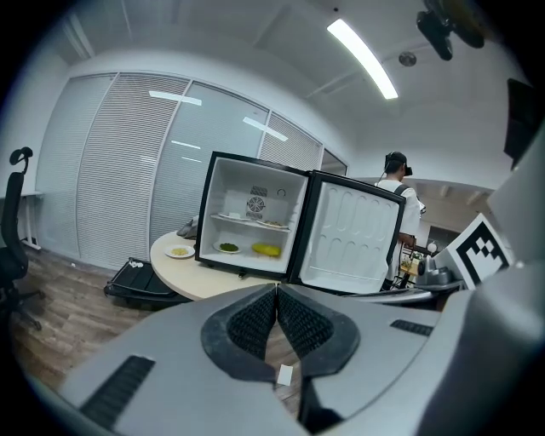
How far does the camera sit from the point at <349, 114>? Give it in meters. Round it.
2.21 meters
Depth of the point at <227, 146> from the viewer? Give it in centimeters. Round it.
132 centimeters
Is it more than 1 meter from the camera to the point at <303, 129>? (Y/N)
Y
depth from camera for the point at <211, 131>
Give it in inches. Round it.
47 inches
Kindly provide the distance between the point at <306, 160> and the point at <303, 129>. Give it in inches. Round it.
19 inches
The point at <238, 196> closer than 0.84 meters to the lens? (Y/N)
Y
